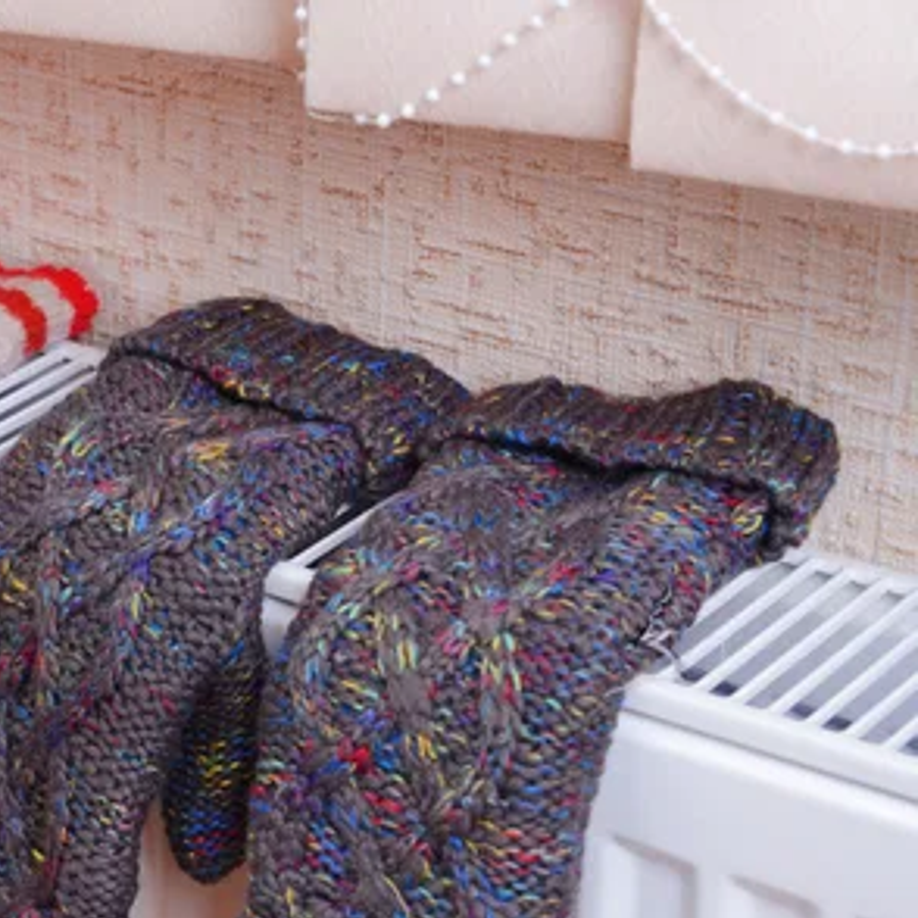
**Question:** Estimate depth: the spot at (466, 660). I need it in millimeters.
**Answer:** 1007 millimeters

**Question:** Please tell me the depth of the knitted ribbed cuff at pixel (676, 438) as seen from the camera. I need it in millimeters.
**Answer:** 1082 millimeters

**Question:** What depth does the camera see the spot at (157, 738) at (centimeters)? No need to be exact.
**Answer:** 107 centimeters

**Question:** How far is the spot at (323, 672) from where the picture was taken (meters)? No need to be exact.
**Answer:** 1.02 meters

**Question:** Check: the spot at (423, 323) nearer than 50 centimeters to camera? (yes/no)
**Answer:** no

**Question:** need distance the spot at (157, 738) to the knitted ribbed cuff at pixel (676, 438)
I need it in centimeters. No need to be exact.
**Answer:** 17 centimeters

